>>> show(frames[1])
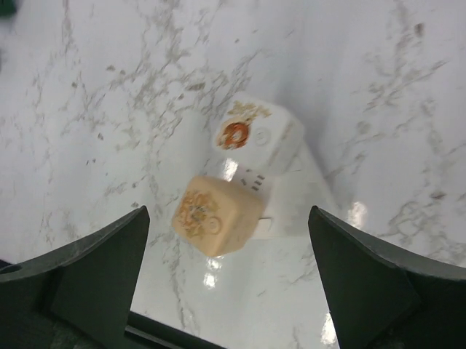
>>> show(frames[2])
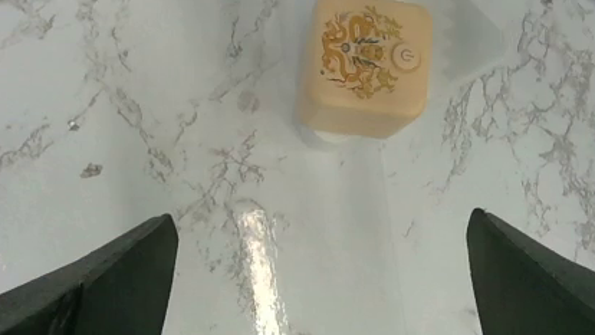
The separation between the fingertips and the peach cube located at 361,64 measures 5 inches.
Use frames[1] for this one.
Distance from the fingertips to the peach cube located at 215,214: 4 inches.
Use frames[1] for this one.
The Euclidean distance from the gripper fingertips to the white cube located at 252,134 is 4 inches.
